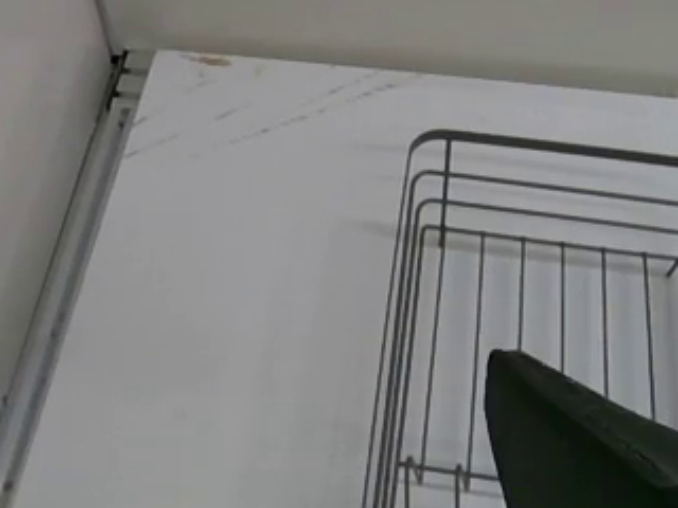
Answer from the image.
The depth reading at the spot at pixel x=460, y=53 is 29.4 in.
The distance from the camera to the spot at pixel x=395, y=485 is 21.9 in.
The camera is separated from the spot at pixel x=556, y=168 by 27.9 in.
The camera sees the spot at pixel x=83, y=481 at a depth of 21.8 in.
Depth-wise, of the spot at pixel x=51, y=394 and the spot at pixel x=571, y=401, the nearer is the spot at pixel x=571, y=401.
